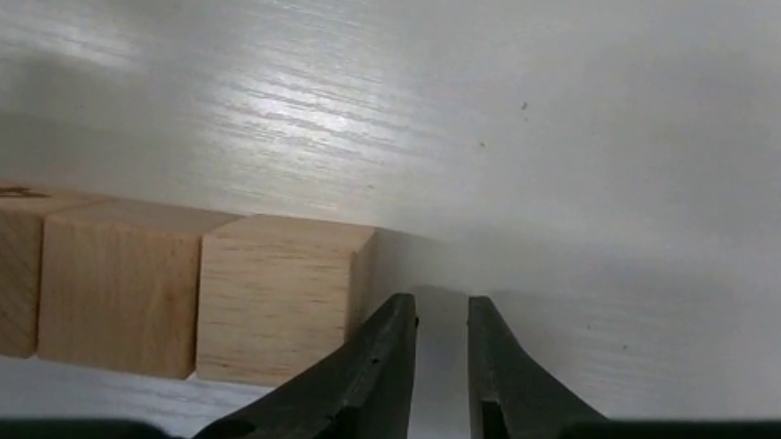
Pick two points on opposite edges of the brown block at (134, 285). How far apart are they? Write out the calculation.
Real span ≈ 3.0 cm
Endpoints: (44, 273), (197, 295)
Span in pixels = √((197 - 44)² + (295 - 273)²) = 155 px
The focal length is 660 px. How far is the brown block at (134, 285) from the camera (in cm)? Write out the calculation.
Depth = focal length × real span / span in pixels = 660 × 3.0 / 155 = 12.8 cm
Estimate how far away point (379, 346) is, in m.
0.109
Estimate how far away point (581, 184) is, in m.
0.151
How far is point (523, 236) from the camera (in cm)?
15.2
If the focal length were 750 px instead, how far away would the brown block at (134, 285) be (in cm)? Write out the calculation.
Depth = focal length × real span / span in pixels = 750 × 3.0 / 155 = 14.5 cm
